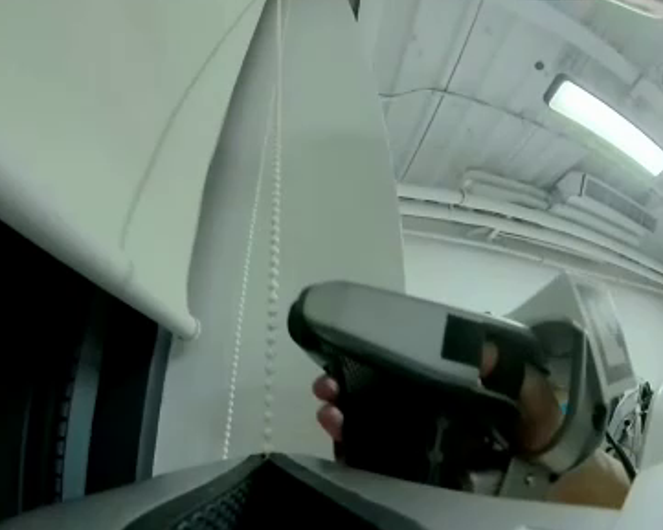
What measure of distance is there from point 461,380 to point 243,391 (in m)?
0.184

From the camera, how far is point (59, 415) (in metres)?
0.114

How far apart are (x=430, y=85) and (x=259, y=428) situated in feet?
6.308

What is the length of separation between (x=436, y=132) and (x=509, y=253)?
1359 millimetres

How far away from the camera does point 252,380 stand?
0.725 feet

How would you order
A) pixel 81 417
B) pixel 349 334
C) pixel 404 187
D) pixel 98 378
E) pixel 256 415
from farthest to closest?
pixel 404 187 > pixel 256 415 > pixel 98 378 > pixel 81 417 > pixel 349 334

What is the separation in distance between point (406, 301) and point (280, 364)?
15.7cm

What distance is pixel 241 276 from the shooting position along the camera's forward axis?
265 mm

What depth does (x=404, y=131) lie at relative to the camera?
186.2cm

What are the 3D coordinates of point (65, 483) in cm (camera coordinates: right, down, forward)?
(-18.1, 14.7, 9.6)

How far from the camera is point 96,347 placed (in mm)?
156

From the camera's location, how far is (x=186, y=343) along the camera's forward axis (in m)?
0.225

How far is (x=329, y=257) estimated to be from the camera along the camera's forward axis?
0.939 feet

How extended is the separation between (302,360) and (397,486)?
17.6 cm

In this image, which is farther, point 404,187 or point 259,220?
point 404,187

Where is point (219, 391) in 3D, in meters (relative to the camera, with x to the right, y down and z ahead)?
(-0.097, 0.111, 0.212)

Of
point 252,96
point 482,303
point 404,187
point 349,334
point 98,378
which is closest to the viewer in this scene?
point 349,334

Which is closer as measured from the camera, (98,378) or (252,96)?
(98,378)

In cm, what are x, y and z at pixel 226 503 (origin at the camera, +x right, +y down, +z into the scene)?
(-2.9, 7.1, 5.9)

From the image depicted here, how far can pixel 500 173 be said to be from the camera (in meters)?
2.114

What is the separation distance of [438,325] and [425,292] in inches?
85.88

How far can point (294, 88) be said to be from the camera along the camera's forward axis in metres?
0.418

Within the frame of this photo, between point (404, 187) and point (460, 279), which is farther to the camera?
point (460, 279)
